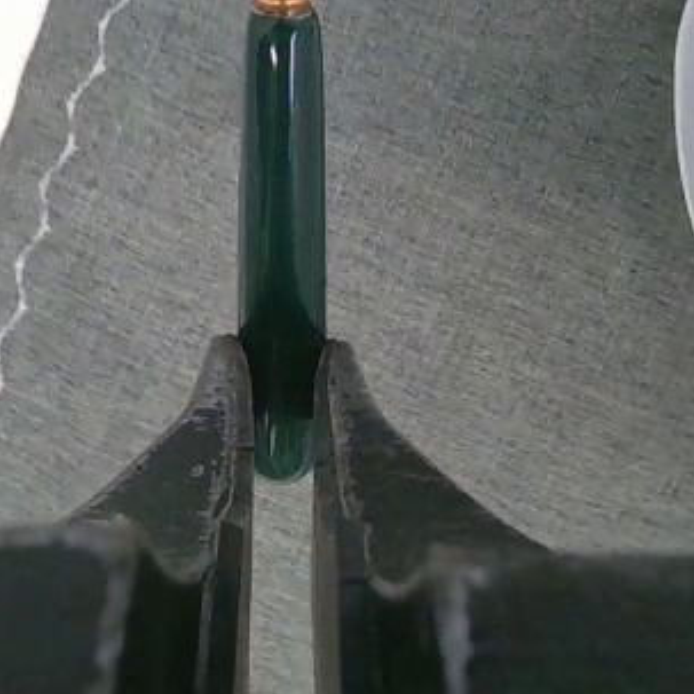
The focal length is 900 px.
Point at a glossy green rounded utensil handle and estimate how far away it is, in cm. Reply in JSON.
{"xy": [282, 150], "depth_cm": 14.0}
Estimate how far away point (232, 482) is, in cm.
8.9
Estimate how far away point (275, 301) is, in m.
0.145
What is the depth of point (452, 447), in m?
0.251
